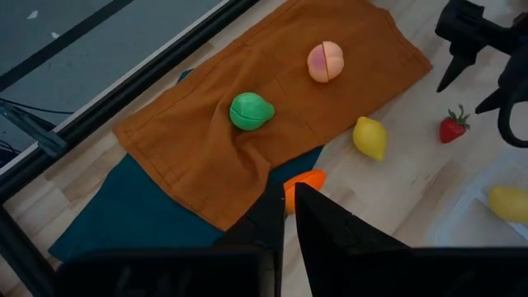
Q1. Does moving the lemon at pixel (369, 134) leftward, as the camera sees it, eat into the gap between it and the green fruit at pixel (252, 110)?
A1. yes

Q2. Which half of the photo could be discarded by mistake without losing the lemon, left or right?
A2. left

